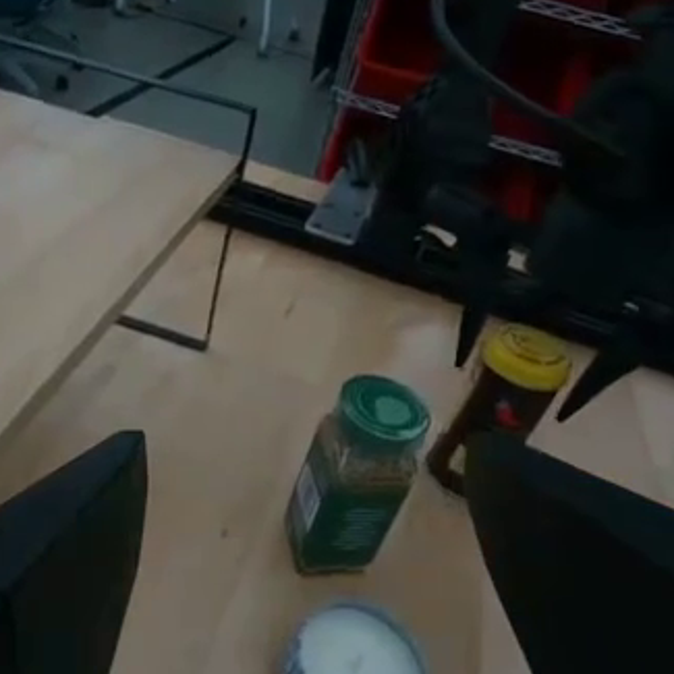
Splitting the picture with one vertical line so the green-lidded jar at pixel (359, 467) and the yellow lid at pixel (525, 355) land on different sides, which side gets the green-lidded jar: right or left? left
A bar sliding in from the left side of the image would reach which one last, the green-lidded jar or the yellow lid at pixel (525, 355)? the yellow lid
